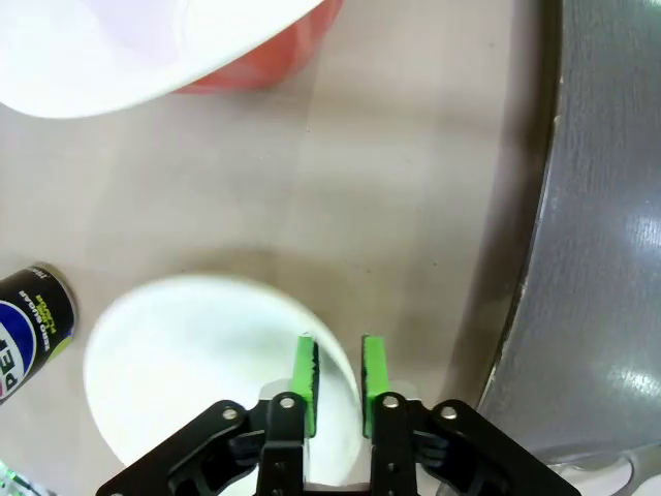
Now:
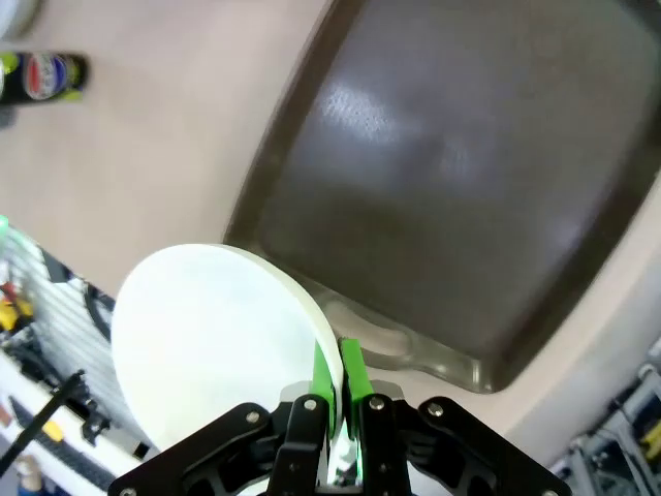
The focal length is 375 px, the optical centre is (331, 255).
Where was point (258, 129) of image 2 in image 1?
[449, 335]
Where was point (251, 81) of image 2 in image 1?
[420, 262]
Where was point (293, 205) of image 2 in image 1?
[512, 410]
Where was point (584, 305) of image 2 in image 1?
out of view
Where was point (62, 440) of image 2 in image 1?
out of view
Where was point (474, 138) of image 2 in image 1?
out of view
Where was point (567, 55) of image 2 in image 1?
out of view
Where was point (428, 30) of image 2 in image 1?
[642, 115]
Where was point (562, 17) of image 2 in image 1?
out of view
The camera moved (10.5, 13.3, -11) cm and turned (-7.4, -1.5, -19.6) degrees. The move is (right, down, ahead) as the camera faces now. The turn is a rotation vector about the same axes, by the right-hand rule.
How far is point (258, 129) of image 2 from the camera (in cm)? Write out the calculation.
In image 1: (449, 335)
Lens distortion: too large to triangulate
Depth: about 28.1 cm
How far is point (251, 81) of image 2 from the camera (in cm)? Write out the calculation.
In image 1: (420, 262)
Lens distortion: too large to triangulate
Depth: about 26.6 cm
